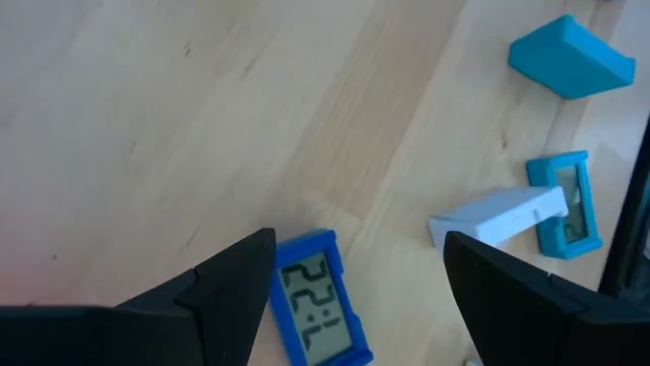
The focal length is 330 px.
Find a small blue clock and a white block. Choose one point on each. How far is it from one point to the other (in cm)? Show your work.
Small blue clock: at (316, 309), depth ~ 14.5 cm
White block: at (498, 216), depth ~ 16.2 cm
Gap across the image ~ 9.8 cm
Depth gap = 16.2 - 14.5 = 1.7 cm
Total distance = sqrt(gap across the image**2 + depth gap**2) = sqrt(9.8**2 + 1.7**2) = 9.9 cm
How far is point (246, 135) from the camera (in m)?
0.14
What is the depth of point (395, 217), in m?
0.17
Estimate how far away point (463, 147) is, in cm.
18.9
